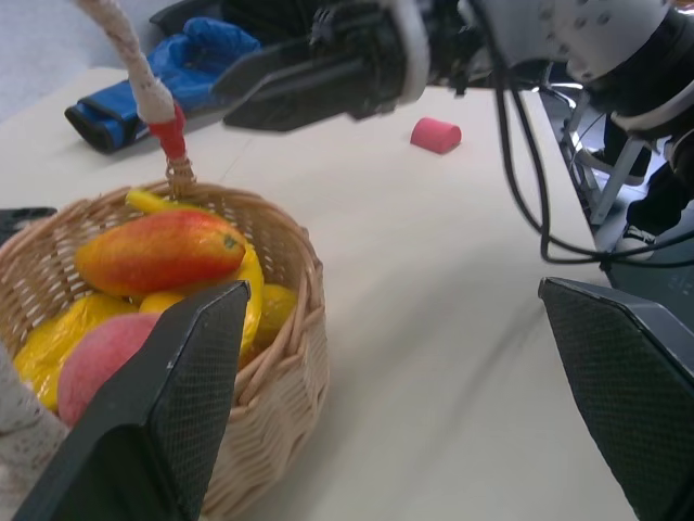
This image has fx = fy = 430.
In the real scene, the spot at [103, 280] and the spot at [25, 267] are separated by 4.4 cm, point to point.
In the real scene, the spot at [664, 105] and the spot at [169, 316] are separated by 29.8 cm, point to point.
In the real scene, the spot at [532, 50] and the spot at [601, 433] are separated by 22.7 cm, point to point.
